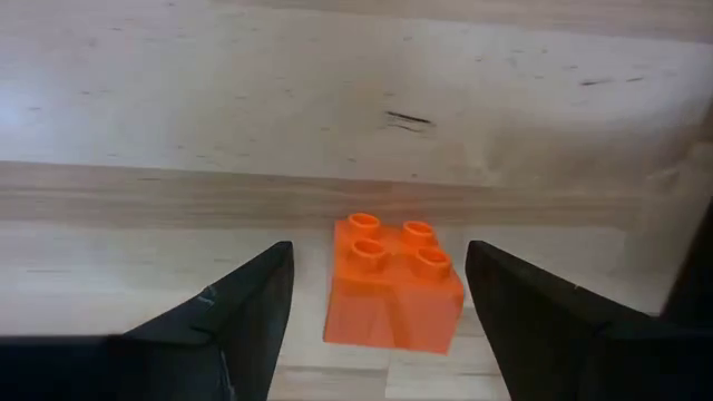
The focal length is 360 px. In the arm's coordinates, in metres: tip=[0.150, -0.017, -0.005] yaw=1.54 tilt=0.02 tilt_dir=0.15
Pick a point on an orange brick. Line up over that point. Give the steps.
Orange brick: pixel (394, 283)
Spot straight below the gripper: (390, 260)
Offset right in the picture ≈ -0.001 m
Offset up in the picture ≈ 0.009 m (measured parallel to the ground, though from here the point appears below the landing spot)
Picture right, in the arm's axes = (cos(yaw), sin(yaw)) = (cos(1.54), sin(1.54)) = (0.031, 1.000)
Picture up, in the arm's axes = (-sin(yaw), cos(yaw)) = (-1.000, 0.031)
Move = offset right · picture right + offset up · picture up = -0.001 · (0.031, 1.000) + 0.009 · (-1.000, 0.031) = (-0.009, -0.001) m
Target = tip + move = (0.150, -0.017) + (-0.009, -0.001) = (0.141, -0.018) m
Distance to move = √((-0.009)² + (-0.001)²) = 0.009 m
Lined up before moving (within 0.02 m)? 0.009 < 0.02, so yes
